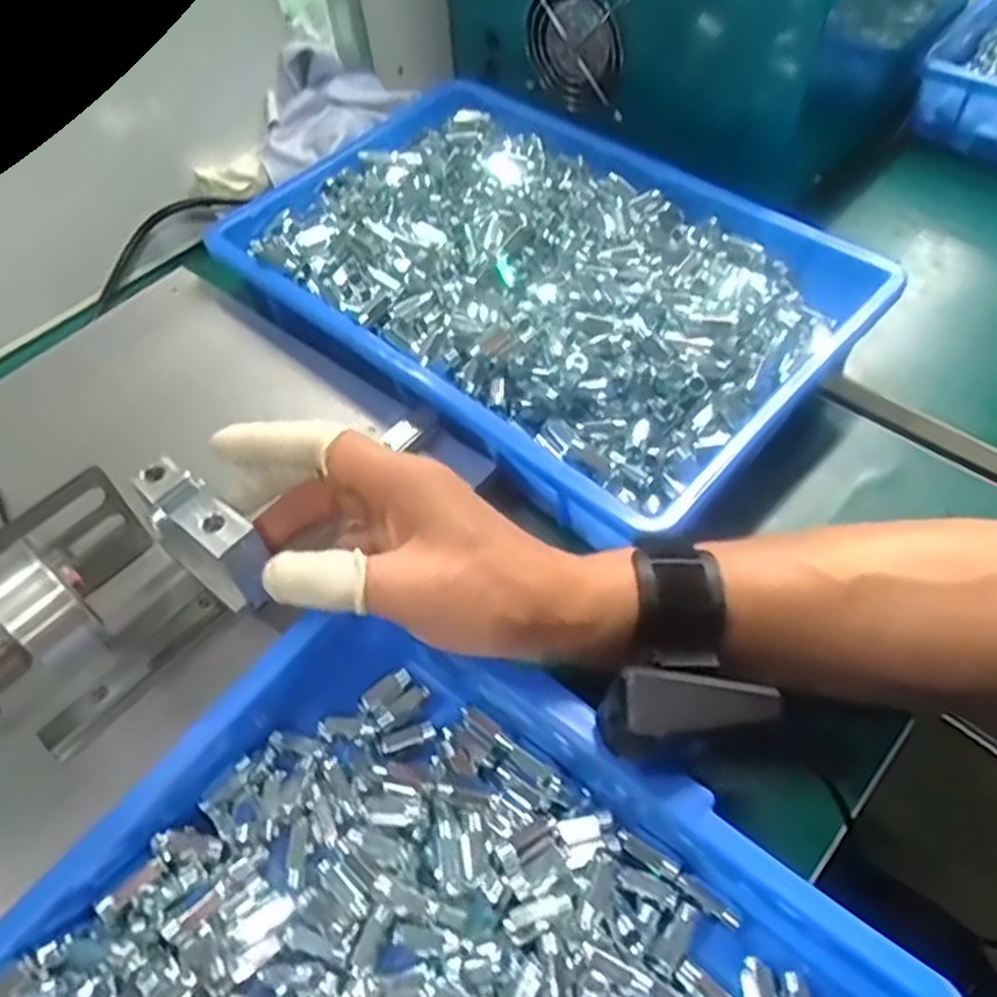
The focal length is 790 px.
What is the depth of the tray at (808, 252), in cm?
49.5
